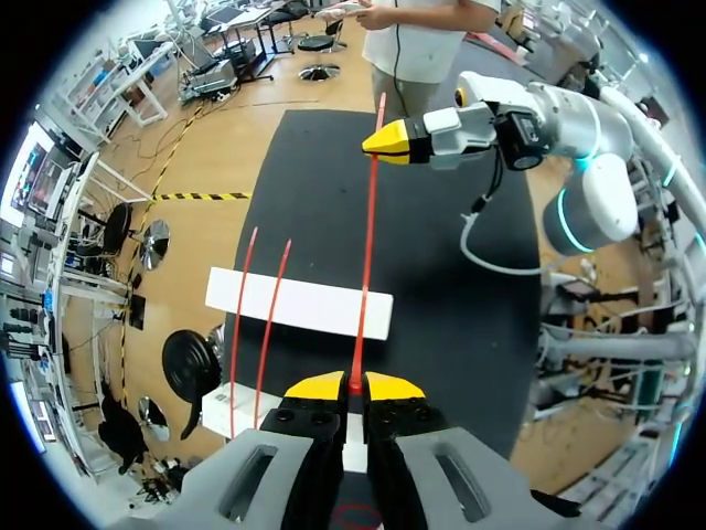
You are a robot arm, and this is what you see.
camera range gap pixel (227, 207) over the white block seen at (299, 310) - 96.4 cm
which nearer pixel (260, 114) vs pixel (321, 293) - Pixel (321, 293)
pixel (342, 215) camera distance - 44.8 cm
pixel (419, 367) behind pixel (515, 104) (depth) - 26.0 cm
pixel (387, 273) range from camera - 43.1 cm
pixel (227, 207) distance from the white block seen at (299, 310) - 130.4 cm
